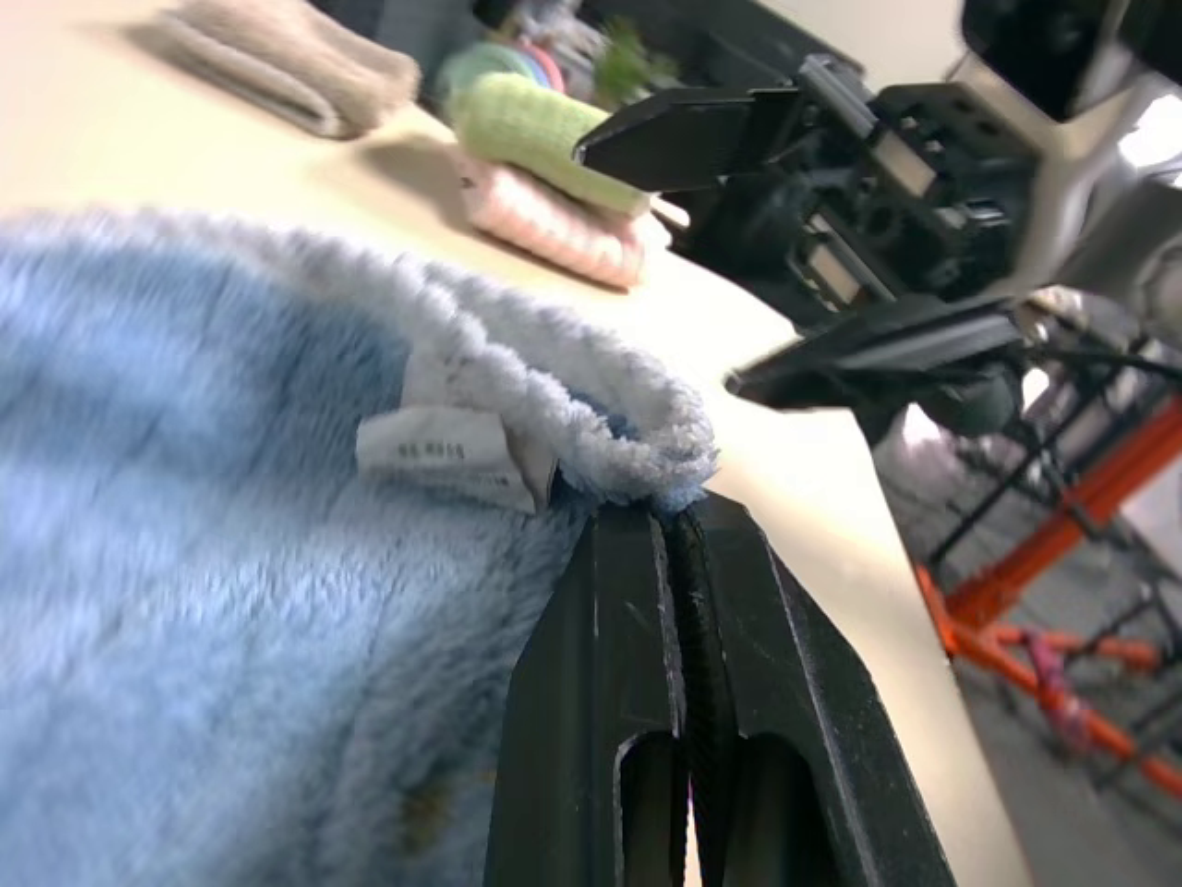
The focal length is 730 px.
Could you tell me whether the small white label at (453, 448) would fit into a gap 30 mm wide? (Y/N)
Y.
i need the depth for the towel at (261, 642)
92 mm.
